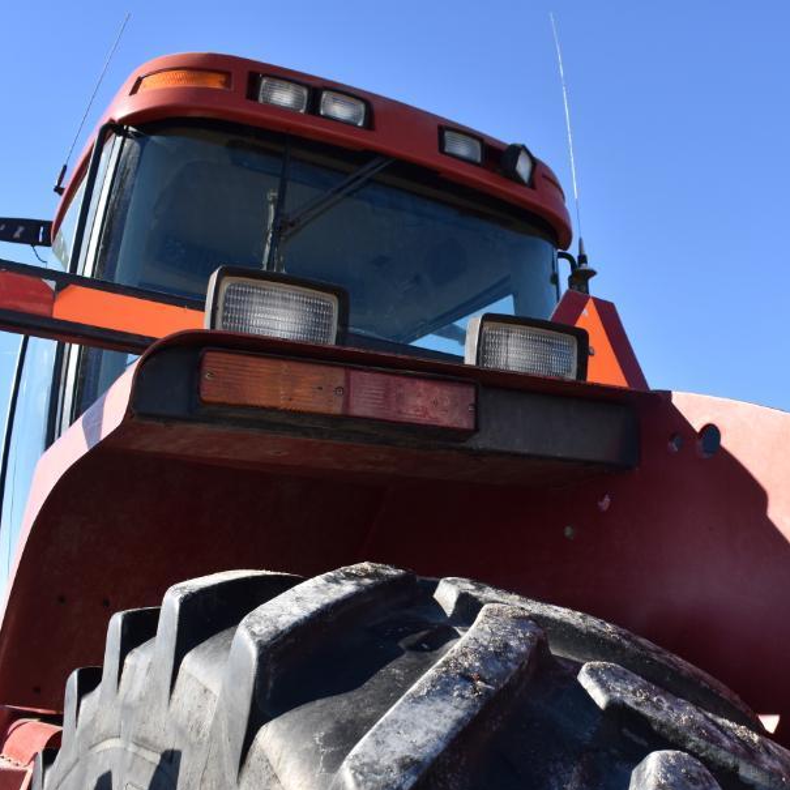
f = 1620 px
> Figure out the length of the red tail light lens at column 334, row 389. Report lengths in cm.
29.9 centimeters
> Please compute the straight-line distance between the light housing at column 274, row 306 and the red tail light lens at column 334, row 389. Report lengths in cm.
23.4 centimeters
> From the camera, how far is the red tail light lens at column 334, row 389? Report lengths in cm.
175.9 centimeters
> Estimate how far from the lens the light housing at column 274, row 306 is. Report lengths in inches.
76.6 inches
